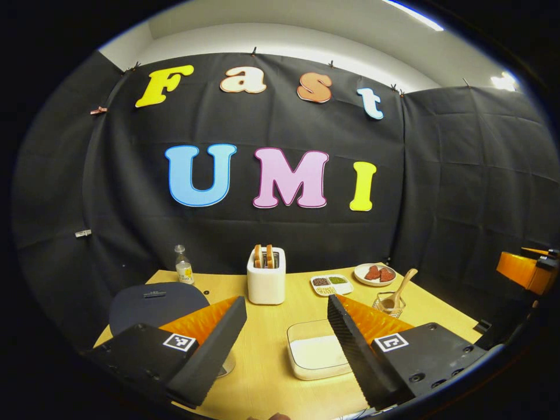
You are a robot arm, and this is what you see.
> How far off is point column 398, row 200 from whoever took this picture?
39.0 in
> How far away does point column 187, row 220 sit from the point where this was shot?
30.4 in
> Distance of point column 268, row 191 from the lens?
33.0 in
> Is point column 302, row 286 nearer to the point the photo was taken from than point column 283, row 269? (yes/no)
No
> How much distance separates the camera from point column 193, row 202?
30.5 in
> How far does point column 268, row 191 sit from point column 283, row 269?
16.6 in
> Tell me the distance from the viewpoint to point column 414, row 201.
35.5 in
